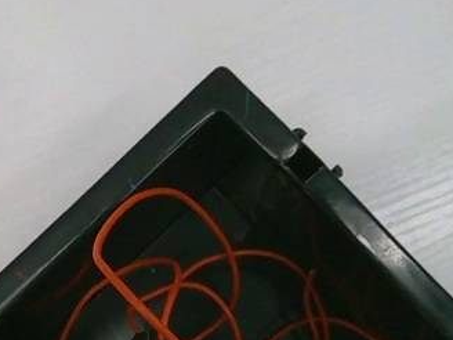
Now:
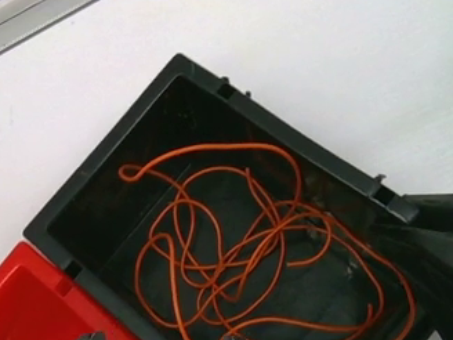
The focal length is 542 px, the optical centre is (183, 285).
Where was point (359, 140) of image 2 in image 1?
[377, 183]
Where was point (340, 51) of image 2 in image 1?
[351, 43]
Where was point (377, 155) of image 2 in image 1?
[402, 208]
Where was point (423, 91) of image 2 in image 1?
out of view
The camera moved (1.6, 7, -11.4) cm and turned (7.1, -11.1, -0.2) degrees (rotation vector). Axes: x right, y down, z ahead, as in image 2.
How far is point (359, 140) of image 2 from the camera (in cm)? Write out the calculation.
Same point in image 1: (377, 183)
Lens distortion: small
Corrected for the turn = (377, 183) rotated by (-7.1, 11.1, 0.2) degrees = (502, 246)
Shift in x = 502 − 359 = 143 px
Pixels from centre = 502 − 183 = 319 px
Depth = (focal length × move right − pixels from centre × move ahead) / shift = (542 × 1.6 − 319 × (-11.4)) / 143 = (867.2 − (-3636.6)) / 143 = 4503.8 / 143 = 31.5 cm
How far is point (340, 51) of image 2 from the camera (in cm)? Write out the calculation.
Same point in image 1: (351, 43)
Lens distortion: small
Corrected for the turn = (351, 43) rotated by (-7.1, 11.1, 0.2) degrees = (464, 105)
Shift in x = 464 − 340 = 124 px
Pixels from centre = 464 − 183 = 281 px
Depth = (focal length × move right − pixels from centre × move ahead) / shift = (542 × 1.6 − 281 × (-11.4)) / 124 = (867.2 − (-3203.4)) / 124 = 4070.6 / 124 = 32.8 cm
